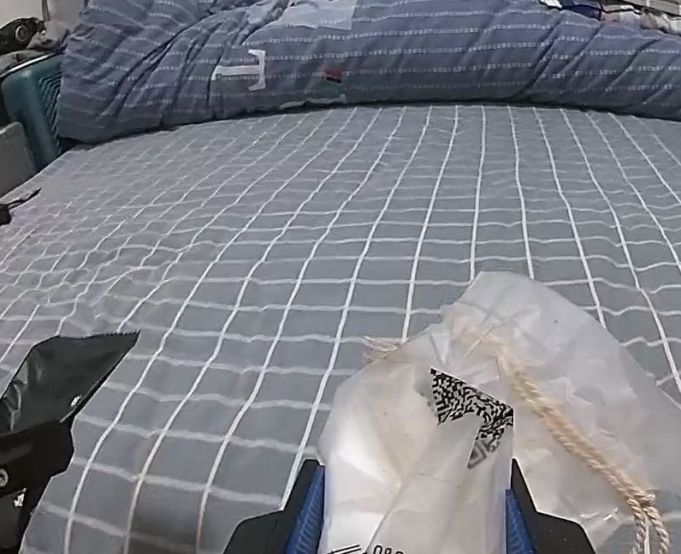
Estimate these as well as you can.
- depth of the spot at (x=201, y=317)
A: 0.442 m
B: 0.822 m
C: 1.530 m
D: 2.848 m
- A
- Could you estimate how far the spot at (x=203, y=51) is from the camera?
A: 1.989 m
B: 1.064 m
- B
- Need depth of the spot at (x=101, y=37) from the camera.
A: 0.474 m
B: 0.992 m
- B
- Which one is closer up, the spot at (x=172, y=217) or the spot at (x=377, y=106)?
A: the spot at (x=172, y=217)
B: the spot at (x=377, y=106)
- A
